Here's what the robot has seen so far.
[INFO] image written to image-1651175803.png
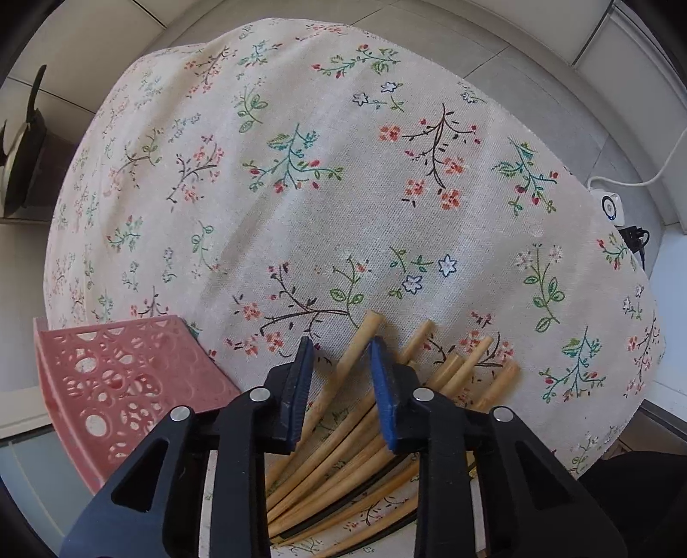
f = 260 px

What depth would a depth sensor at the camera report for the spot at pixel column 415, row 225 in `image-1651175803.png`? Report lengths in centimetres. Maybe 11.7 centimetres.
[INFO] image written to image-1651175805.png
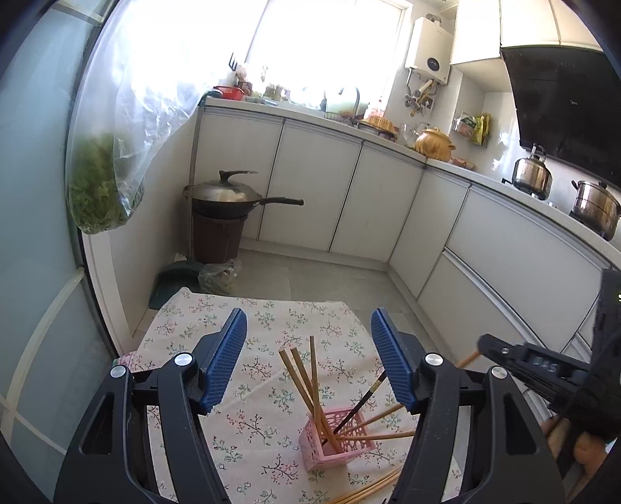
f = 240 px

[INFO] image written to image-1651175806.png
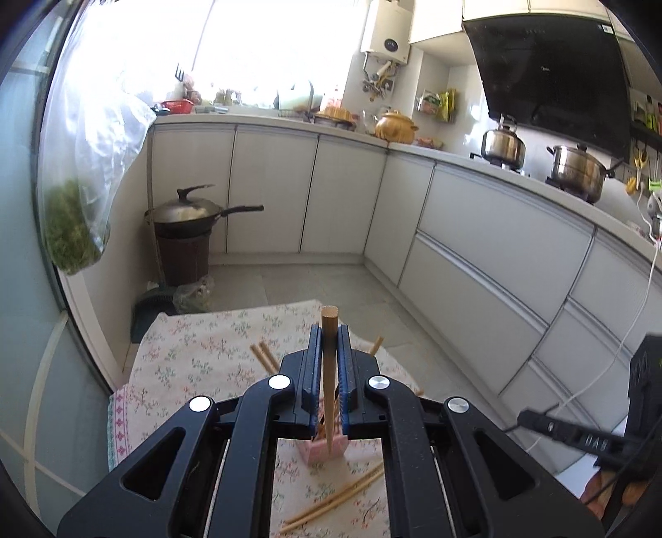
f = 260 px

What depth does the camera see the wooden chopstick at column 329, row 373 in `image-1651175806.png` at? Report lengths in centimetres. It's roughly 12.8 centimetres from the lens.
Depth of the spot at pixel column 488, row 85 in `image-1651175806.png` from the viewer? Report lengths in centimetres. The camera is 91.6 centimetres from the spot at pixel column 488, row 85 in `image-1651175806.png`.
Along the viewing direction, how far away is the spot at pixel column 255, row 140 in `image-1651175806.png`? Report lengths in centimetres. 101.9 centimetres or so.
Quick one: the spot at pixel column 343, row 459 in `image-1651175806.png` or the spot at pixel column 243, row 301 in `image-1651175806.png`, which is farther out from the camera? the spot at pixel column 243, row 301 in `image-1651175806.png`
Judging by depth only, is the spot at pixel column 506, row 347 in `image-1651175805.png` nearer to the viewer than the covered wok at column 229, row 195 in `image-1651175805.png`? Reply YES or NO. YES
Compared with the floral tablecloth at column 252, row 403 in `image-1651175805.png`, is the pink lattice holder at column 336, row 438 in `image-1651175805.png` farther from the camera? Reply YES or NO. NO
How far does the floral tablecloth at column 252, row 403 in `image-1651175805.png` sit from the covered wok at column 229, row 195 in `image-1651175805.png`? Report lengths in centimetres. It comes to 72.7 centimetres.
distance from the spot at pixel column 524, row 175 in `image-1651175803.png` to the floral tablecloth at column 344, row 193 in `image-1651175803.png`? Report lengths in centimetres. Roughly 9.4 centimetres.
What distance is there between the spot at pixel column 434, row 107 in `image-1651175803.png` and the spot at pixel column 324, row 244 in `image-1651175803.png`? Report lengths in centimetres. Straight line: 9.6 centimetres.
